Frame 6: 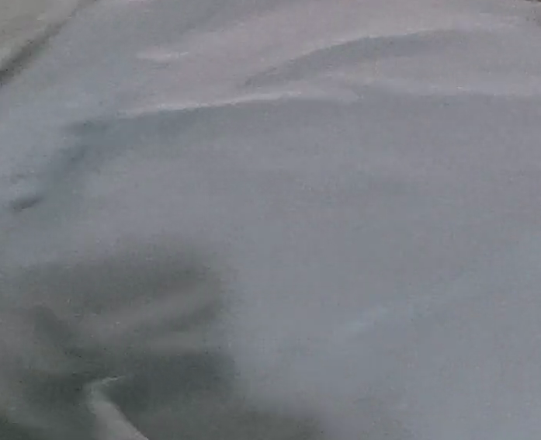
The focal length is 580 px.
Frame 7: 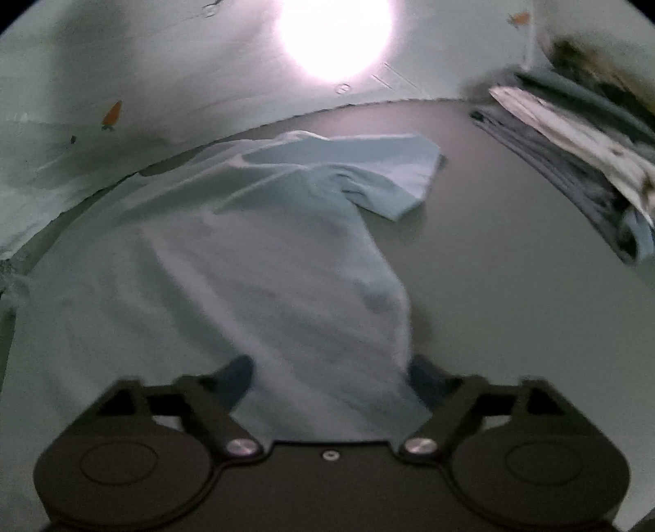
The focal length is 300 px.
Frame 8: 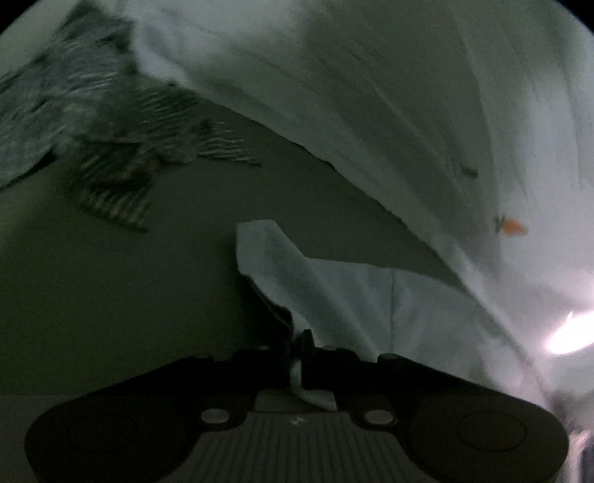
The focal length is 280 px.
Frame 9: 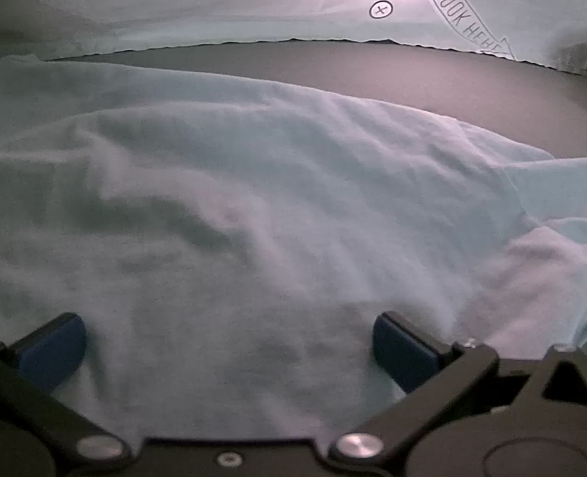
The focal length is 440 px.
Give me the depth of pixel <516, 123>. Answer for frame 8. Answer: 9.8 in.
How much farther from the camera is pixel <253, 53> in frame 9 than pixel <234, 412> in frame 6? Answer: 6.6 in.
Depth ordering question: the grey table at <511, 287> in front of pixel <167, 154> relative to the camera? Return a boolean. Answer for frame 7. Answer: True
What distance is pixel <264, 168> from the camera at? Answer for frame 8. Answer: 13.9 in.
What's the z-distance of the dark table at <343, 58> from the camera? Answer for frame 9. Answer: 15.4 in.
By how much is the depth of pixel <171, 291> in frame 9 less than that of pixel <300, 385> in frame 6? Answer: 1.9 in.
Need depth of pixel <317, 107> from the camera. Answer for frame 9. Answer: 9.2 in.
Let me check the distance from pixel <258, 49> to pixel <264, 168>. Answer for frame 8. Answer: 7.6 in.
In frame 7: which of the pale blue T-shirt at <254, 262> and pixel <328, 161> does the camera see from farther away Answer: Pixel <328, 161>.
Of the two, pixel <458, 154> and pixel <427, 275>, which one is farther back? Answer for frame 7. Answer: Pixel <458, 154>.
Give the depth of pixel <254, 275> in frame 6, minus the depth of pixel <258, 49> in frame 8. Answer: -2.5 in.
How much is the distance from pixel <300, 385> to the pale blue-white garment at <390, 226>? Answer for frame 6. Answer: 3.1 in.
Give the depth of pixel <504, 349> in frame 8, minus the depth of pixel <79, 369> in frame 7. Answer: 9.3 in.
